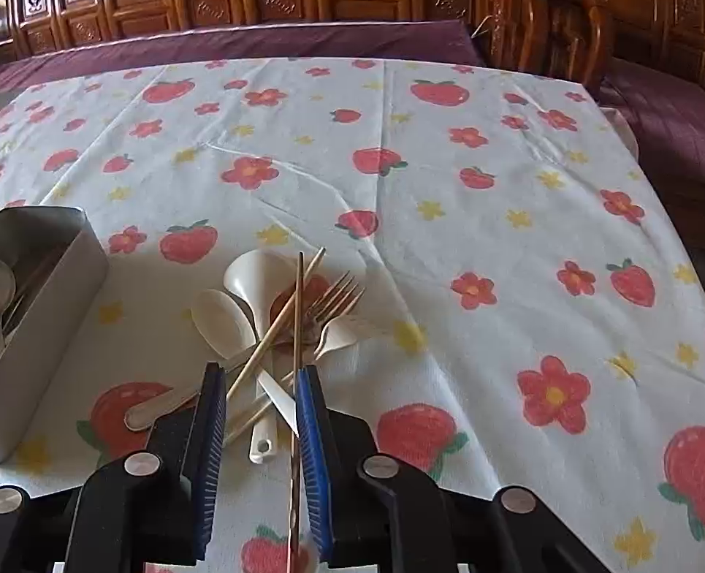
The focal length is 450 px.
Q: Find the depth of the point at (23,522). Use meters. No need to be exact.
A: 0.05
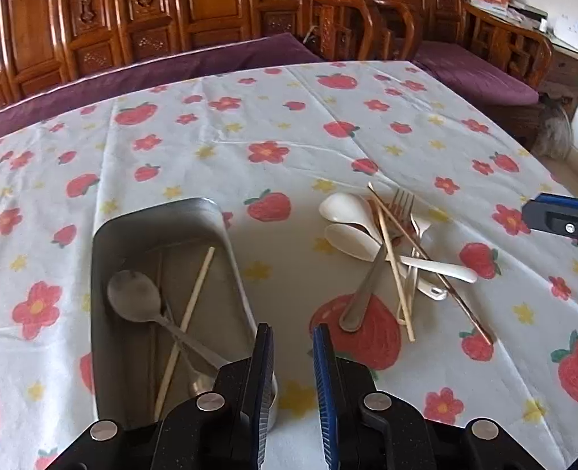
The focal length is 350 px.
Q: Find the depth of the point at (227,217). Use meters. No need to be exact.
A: 0.38
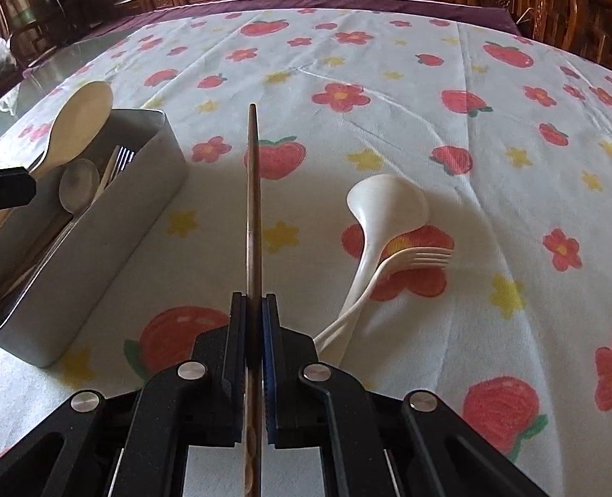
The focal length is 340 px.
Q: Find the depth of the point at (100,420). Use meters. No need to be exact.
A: 0.06
